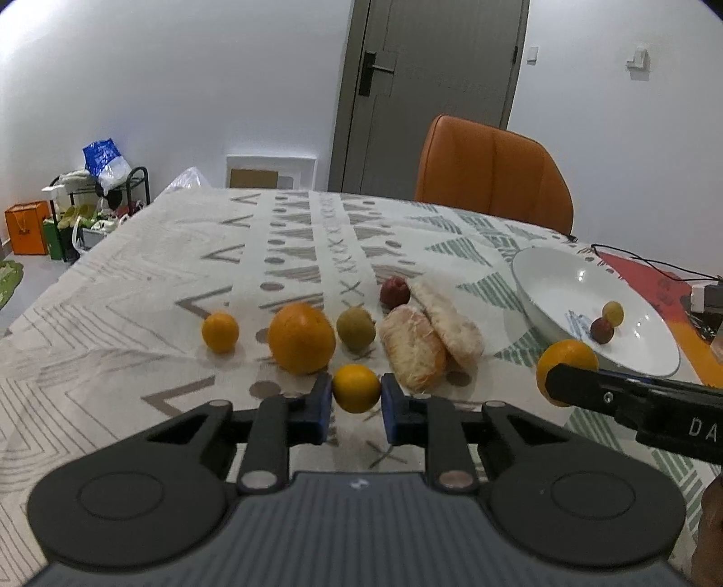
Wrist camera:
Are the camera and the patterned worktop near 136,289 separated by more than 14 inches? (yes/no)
No
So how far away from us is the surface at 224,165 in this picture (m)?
1.531 meters
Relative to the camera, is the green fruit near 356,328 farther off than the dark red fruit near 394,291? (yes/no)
No
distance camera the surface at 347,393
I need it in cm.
13.2 centimeters
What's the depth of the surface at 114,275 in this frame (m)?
0.249 meters
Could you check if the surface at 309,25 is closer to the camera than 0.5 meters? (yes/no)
No
